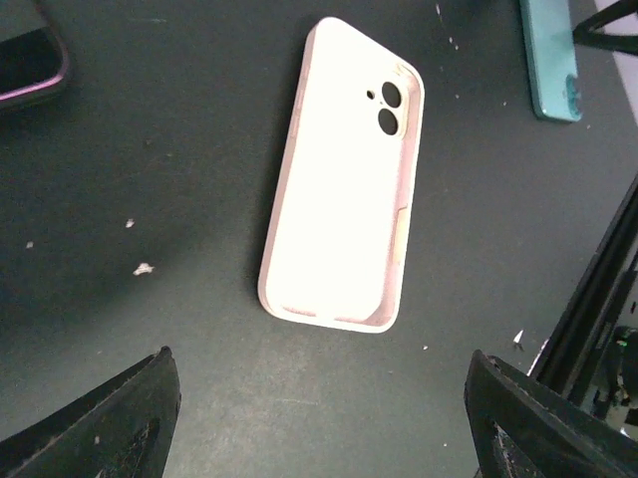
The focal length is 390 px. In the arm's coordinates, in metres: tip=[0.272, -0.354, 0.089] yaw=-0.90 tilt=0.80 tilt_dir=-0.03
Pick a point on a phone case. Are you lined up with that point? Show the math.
Phone case: pixel (344, 179)
Where the gripper would land if lowered vertically: (213, 343)
Error right in the picture ≈ 0.062 m
Error up in the picture ≈ 0.078 m
Picture right, in the arm's axes = (cos(yaw), sin(yaw)) = (cos(-0.90), sin(-0.90)) = (0.622, -0.783)
Picture up, in the arm's axes = (-sin(yaw), cos(yaw)) = (0.783, 0.622)
Move = error right · picture right + error up · picture up = 0.062 · (0.622, -0.783) + 0.078 · (0.783, 0.622) = (0.100, 0.000) m
Target = tip + move = (0.272, -0.354) + (0.100, 0.000) = (0.372, -0.354) m
Distance to move = √(0.100² + 0.000²) = 0.100 m
Lined up (within 0.02 m)? 0.100 ≥ 0.02, so no
